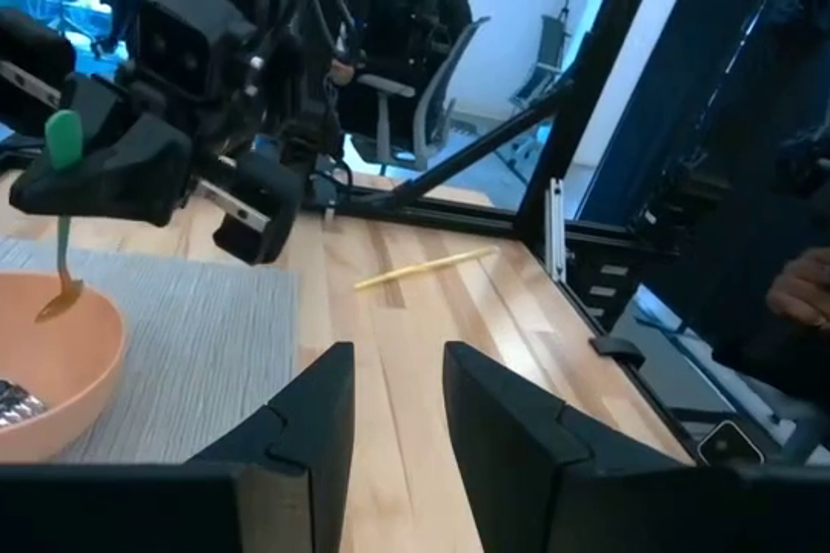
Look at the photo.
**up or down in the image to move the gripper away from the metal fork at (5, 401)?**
Up.

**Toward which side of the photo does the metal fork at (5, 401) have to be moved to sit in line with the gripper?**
Right.

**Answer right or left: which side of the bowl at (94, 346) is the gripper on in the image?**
Right.

